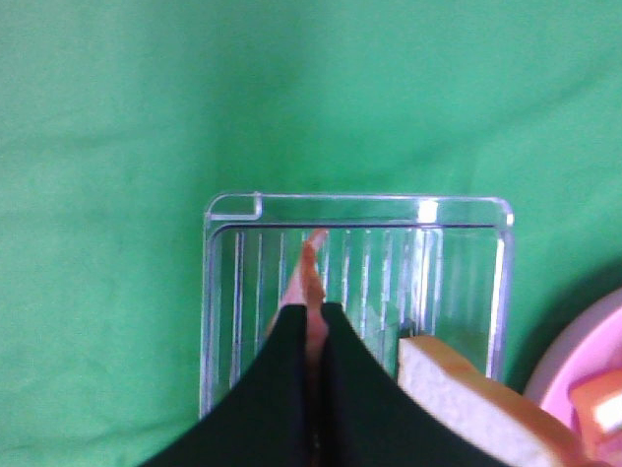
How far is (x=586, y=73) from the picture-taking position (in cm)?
26.7

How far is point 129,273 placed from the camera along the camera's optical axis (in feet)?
0.753

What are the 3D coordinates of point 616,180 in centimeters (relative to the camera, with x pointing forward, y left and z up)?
(28.3, -17.6, 3.1)

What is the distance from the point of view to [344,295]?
257 millimetres

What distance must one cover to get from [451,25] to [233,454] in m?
0.239

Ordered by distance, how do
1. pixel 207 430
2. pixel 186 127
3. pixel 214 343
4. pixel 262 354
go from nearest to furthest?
pixel 207 430, pixel 262 354, pixel 186 127, pixel 214 343

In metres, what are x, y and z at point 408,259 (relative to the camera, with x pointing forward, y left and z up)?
(0.261, -0.052, -0.014)

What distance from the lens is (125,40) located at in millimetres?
211

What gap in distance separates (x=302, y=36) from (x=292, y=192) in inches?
2.93

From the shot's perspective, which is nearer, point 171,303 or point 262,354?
point 262,354

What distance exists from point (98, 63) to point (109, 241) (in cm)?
7.9

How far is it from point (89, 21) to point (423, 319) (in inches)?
8.59

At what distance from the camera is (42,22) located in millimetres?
203

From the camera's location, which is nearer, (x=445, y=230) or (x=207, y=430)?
(x=207, y=430)

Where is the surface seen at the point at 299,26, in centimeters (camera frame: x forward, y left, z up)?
(22.7, 0.5, 9.8)

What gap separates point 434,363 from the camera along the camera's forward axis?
235mm

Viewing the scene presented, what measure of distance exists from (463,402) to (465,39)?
175mm

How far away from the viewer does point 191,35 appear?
21.7 centimetres

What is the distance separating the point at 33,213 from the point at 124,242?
0.130 ft

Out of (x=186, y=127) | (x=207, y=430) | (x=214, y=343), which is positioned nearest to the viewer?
(x=207, y=430)

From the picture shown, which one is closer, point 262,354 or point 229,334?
point 262,354

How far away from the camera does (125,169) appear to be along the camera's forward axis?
0.221m

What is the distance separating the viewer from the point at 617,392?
0.280 metres
